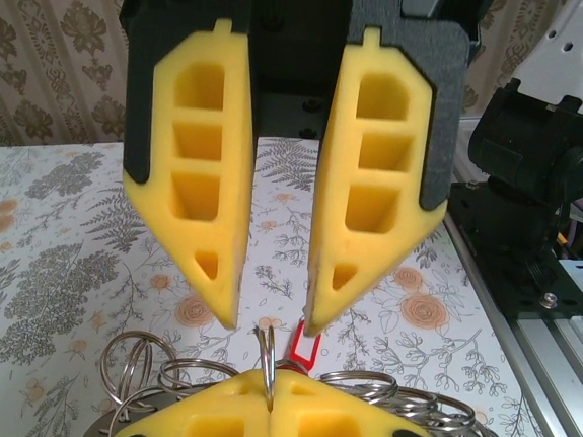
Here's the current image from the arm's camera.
Along the approach direction, how far is the red tag located at x=303, y=347 past the fingertips? I need it in mm. No need to be exact. Answer in JSON.
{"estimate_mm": 183}
Could you work out how far sideways the hand must move to line up with the red tag located at x=303, y=347? I need it in mm. No need to be exact. Answer in JSON. Positive means right.
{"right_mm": 31}
